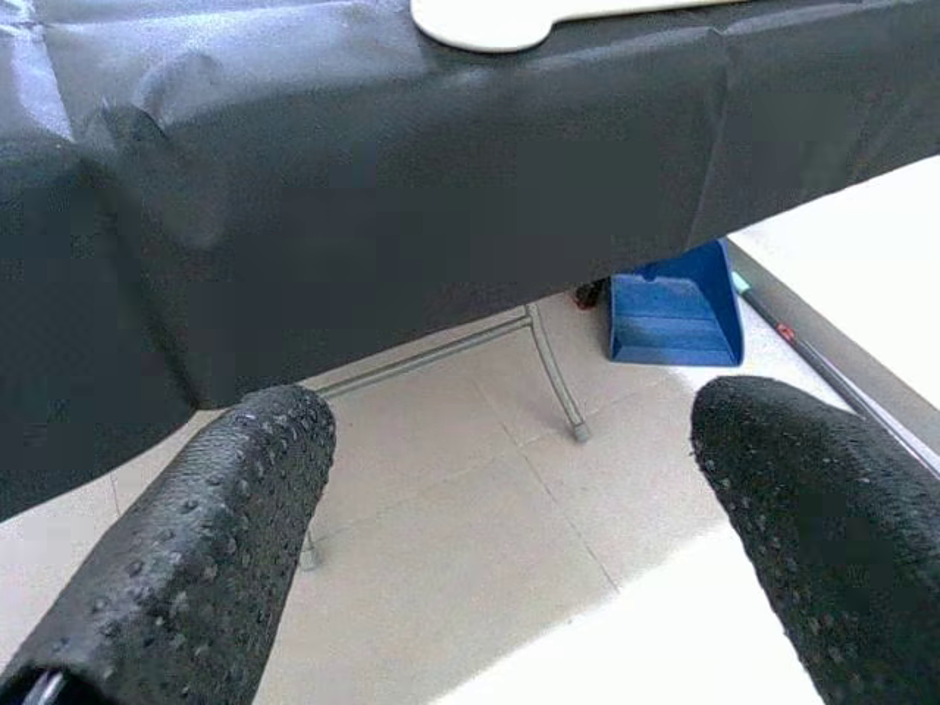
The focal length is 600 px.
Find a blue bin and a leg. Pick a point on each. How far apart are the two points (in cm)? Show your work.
Blue bin: at (699, 322), depth ≈ 99.7 cm
Leg: at (579, 425), depth ≈ 95.2 cm
Offset across the image ≈ 26.9 cm
Depth offset = 99.7 − 95.2 = 4.5 cm
Distance = √(offset across the image² + depth offset²) = √(26.9² + 4.5²) = 27.3 cm
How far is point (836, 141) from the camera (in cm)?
40.7
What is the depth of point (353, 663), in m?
0.733
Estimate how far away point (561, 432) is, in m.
0.947
